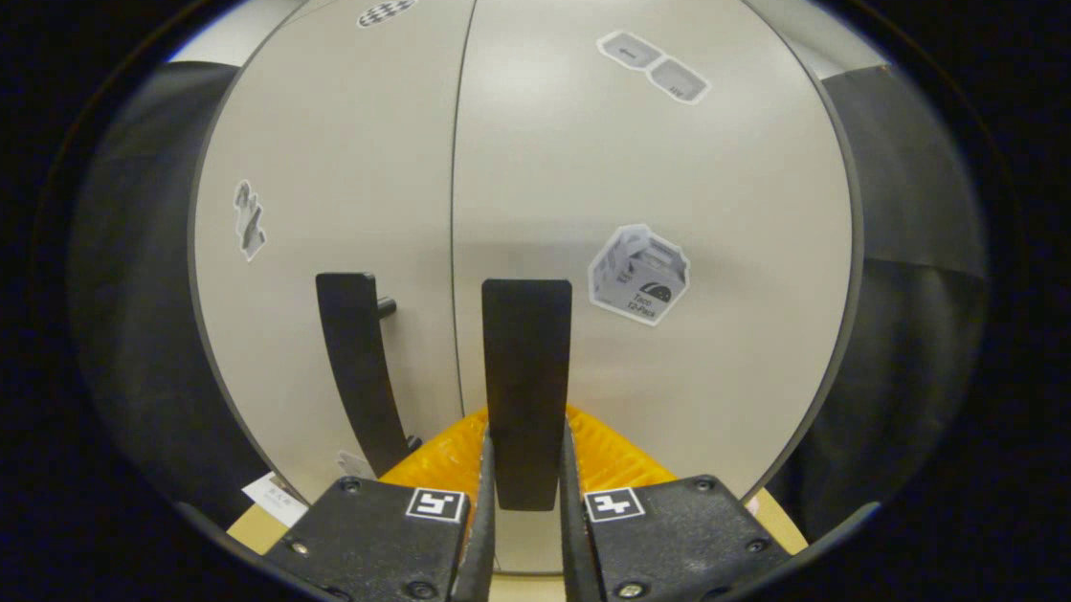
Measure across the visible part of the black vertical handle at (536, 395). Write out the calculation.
Actual size ≈ 3.0 cm
Opposite edges: (487, 395), (566, 395)
Apparent size = 566 - 487 = 79 px
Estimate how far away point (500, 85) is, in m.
0.12
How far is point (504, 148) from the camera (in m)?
0.13
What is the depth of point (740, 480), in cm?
16.2
